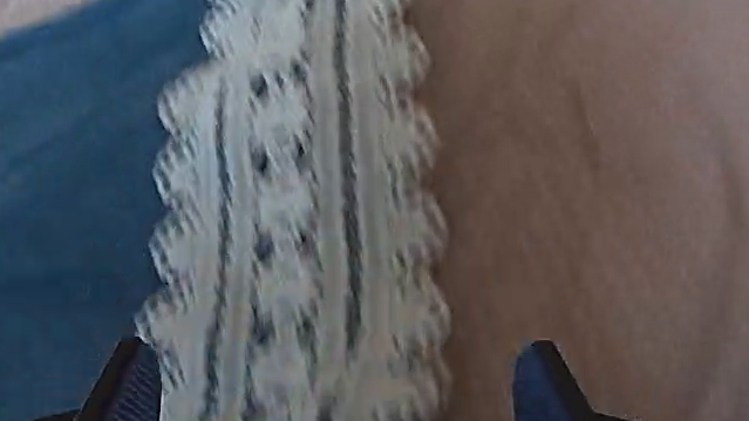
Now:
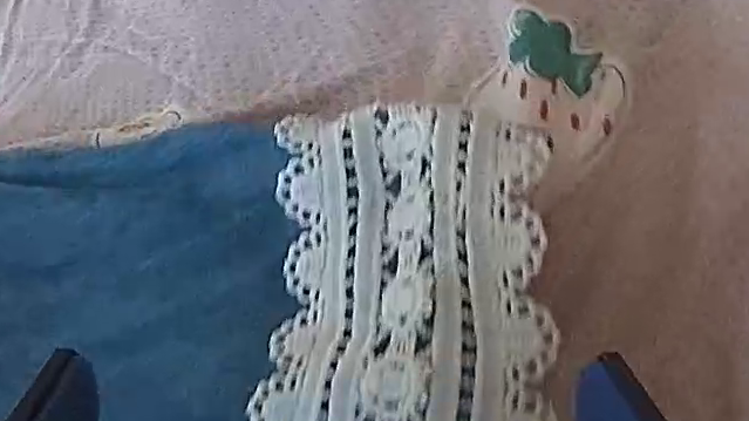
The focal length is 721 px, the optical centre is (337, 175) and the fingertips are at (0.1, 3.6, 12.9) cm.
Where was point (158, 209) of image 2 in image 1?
[82, 48]
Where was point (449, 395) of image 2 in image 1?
[330, 115]
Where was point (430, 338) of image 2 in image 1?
[308, 71]
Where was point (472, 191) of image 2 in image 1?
out of view
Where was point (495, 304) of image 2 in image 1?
[367, 31]
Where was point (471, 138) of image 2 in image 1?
out of view
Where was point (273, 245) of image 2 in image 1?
[179, 44]
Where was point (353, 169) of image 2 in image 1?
out of view
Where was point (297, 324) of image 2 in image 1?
[185, 91]
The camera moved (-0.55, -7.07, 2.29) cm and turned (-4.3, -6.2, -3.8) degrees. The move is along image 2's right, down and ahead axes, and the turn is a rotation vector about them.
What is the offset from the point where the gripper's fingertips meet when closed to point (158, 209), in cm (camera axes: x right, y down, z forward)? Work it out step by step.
Same point in image 1: (82, 48)
Lens distortion: noticeable, but triangulation still works here
With the camera's turn undone = (82, 48) rotated by (4.3, 6.2, 3.8) degrees = (174, -18)
Disparity in y = -18 - 209 = -227 px
Pixels from centre = -18 - 175 = -193 px
Depth = (focal length * move down - pixels from centre * move ahead) / disparity = (721 * (-7.07) - (-193) * 2.29) / (-227) = (-5097.47 - (-441.97)) / (-227) = -4655.5 / (-227) = 20.5 cm
Right of the camera = (x - centre x) * depth / focal length = (158 - 337) * 20.5 / 721 = -5.1 cm
Down from the camera = (y - centre y) * depth / focal length = (209 - 175) * 20.5 / 721 = 1.0 cm
Offset = (right, down, depth) - fingertips = (-5.1, 1.0, 20.5) - (0.1, 3.6, 12.9) = (-5.2, -2.6, 7.6) cm
Would closing now pinch that exact spot? no
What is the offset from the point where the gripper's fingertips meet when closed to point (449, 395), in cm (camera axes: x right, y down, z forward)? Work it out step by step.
Same point in image 1: (330, 115)
Lens distortion: small
With the camera's turn undone = (330, 115) rotated by (4.3, 6.2, 3.8) degrees = (414, 62)
Disparity in y = 62 - 395 = -333 px
Pixels from centre = 62 - 175 = -113 px
Depth = (focal length * move down - pixels from centre * move ahead) / disparity = (721 * (-7.07) - (-113) * 2.29) / (-333) = (-5097.47 - (-258.77)) / (-333) = -4838.7 / (-333) = 14.5 cm
Right of the camera ~ 2.4 cm
Down from the camera ~ 4.6 cm
Offset = (right, down, depth) - fingertips = (2.4, 4.6, 14.5) - (0.1, 3.6, 12.9) = (2.3, 1.0, 1.6) cm
Would closing now pinch that exact spot? maybe
